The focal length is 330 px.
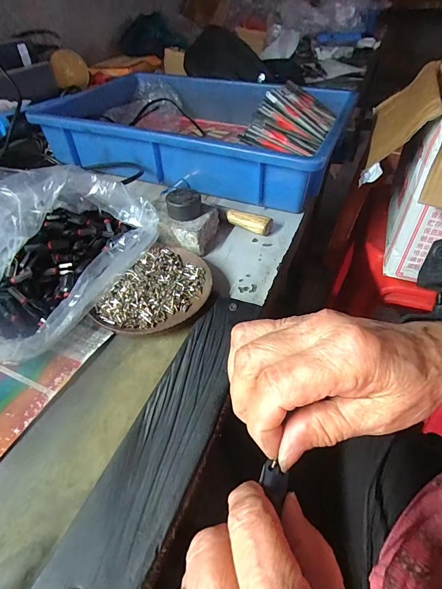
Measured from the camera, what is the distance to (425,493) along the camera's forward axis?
0.29 metres

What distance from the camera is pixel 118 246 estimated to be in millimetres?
332

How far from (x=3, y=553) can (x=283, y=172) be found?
391 mm

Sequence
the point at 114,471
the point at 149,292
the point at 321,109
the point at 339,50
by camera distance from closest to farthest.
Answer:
1. the point at 114,471
2. the point at 149,292
3. the point at 321,109
4. the point at 339,50

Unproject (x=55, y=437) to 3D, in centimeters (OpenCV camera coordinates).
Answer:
(-11.2, 9.7, 22.5)

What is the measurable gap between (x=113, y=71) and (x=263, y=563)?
953 mm

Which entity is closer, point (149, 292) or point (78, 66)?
point (149, 292)

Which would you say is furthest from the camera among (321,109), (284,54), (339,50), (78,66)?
(339,50)

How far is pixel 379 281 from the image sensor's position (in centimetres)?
61.5

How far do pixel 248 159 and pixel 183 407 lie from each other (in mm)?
284

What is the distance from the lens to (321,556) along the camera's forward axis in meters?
0.14

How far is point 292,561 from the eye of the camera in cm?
11.5

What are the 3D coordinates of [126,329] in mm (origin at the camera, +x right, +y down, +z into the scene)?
(-78, 29, 274)

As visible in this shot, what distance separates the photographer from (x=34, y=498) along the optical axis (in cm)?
19.9

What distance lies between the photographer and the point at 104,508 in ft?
0.61

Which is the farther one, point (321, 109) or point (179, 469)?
point (321, 109)

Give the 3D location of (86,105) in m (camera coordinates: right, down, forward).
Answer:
(-0.219, -0.307, 0.538)

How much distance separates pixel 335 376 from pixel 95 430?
17.0 cm

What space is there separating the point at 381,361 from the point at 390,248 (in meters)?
0.43

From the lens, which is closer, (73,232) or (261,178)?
(73,232)

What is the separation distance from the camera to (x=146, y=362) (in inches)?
10.48

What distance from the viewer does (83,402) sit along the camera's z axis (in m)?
0.24

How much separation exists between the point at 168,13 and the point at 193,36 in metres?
0.08
